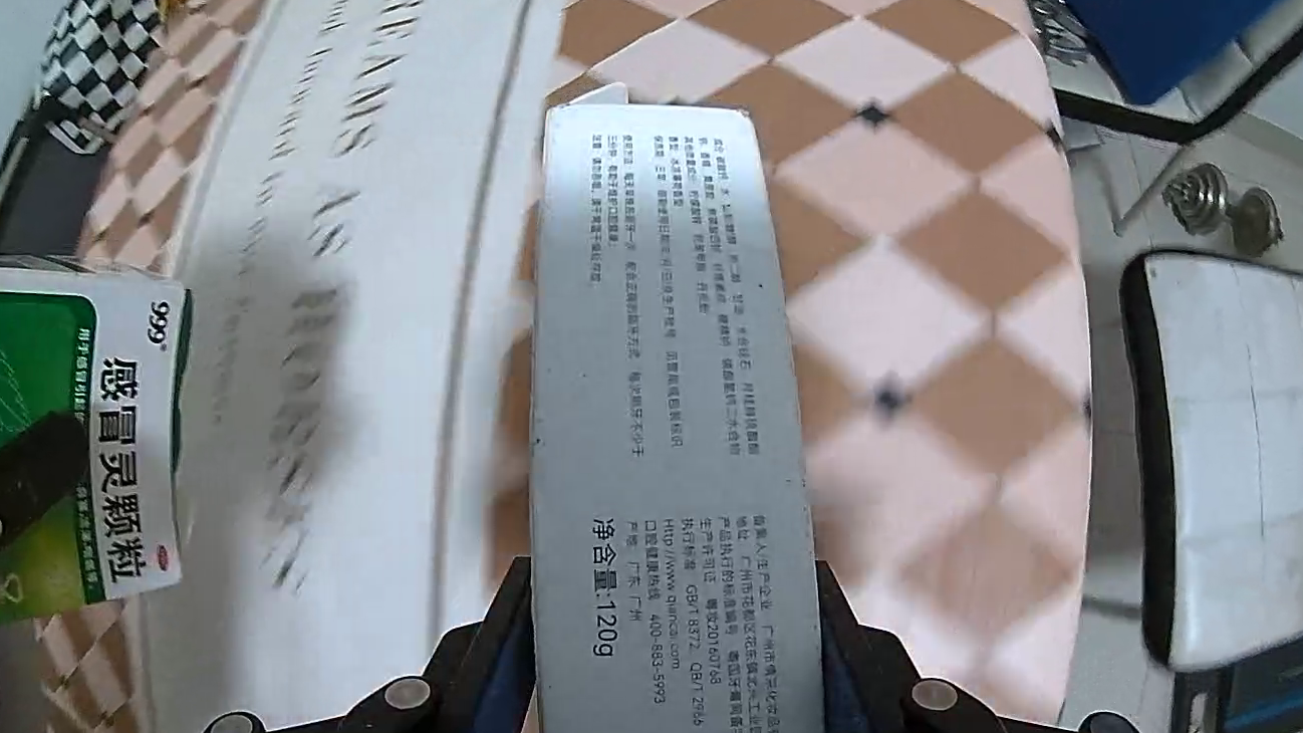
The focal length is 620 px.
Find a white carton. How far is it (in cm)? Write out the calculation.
Position in the image: (676, 601)
Edges: (534, 580), (812, 565)
Span in the image = sqrt((812 - 534)^2 + (580 - 565)^2) = 278 px
True span: about 4.5 cm
Depth = focal length * true span / span in the image = 620 * 4.5 / 278 = 10.0 cm
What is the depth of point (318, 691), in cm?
21.8
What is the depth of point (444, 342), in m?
0.230
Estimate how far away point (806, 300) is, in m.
0.209
